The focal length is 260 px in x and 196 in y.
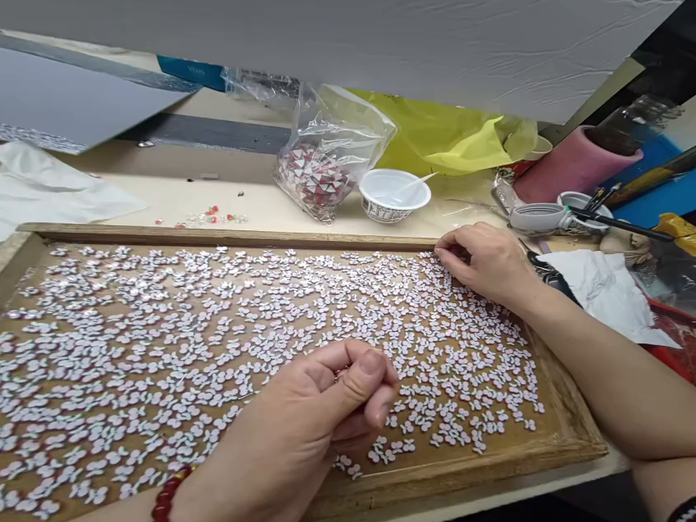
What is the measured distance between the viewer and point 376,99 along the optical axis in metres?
0.335

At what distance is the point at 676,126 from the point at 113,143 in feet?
2.393

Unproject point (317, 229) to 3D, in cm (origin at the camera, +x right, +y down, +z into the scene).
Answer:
(-3.4, -5.0, 31.1)

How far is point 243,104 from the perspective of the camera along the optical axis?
44.2 cm

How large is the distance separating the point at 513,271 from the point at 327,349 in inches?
7.14

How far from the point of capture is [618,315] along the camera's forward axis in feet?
0.854

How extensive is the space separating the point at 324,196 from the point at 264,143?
19.5 centimetres

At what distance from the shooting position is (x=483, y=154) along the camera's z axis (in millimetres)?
253

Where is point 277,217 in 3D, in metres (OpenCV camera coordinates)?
(-0.080, -0.068, 0.315)

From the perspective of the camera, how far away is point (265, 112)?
1.441 feet

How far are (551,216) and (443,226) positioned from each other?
0.139m

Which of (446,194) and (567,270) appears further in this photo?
(446,194)

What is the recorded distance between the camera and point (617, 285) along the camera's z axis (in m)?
0.290

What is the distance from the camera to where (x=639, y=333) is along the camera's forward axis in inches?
9.78

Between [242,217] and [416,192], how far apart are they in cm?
21.1

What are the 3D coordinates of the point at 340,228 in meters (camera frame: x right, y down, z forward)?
(-0.007, -0.052, 0.315)

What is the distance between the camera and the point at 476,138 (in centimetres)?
24.6

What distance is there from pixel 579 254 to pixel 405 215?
23.3 centimetres

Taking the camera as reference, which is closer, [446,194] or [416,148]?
[416,148]

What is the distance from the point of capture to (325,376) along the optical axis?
0.520 ft
